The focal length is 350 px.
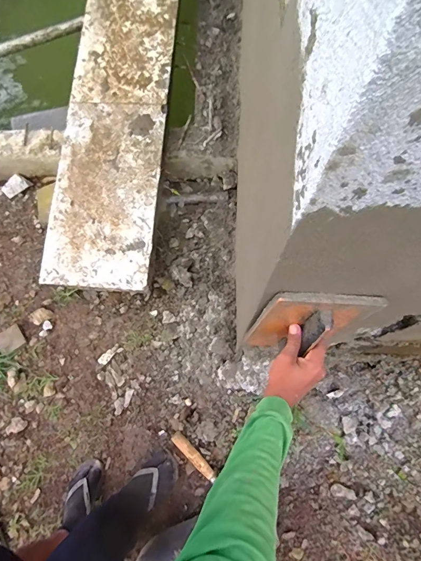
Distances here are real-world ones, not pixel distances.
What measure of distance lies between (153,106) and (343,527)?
1632 millimetres

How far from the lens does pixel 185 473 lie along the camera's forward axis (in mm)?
1061

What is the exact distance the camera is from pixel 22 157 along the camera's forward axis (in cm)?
147.2

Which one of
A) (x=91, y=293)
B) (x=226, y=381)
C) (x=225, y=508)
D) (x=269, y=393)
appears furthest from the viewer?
(x=91, y=293)

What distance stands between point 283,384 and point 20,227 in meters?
1.432

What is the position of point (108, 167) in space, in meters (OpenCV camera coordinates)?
(-0.399, -0.440, 1.356)

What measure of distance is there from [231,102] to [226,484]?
4.810 ft

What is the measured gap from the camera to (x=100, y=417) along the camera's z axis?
3.980 feet

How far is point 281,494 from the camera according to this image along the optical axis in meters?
1.073

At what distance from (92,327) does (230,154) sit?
88.9 cm

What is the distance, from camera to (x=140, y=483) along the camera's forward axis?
3.390ft

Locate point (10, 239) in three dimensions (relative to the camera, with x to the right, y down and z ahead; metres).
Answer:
(-0.878, -0.178, 1.499)

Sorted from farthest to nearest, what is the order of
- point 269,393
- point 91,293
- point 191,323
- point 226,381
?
point 91,293 → point 191,323 → point 226,381 → point 269,393

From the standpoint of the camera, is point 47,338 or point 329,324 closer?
point 329,324

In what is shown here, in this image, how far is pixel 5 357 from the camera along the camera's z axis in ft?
4.318

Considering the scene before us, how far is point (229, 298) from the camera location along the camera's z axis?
123.8 centimetres

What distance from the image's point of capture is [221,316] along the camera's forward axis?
1.180 metres

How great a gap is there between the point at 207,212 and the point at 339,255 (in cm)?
118.8

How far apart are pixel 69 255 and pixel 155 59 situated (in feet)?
2.938

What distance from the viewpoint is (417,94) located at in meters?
0.158

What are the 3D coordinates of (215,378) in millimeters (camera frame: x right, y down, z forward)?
(15, 309, 1080)

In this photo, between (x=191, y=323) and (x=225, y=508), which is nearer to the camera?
(x=225, y=508)
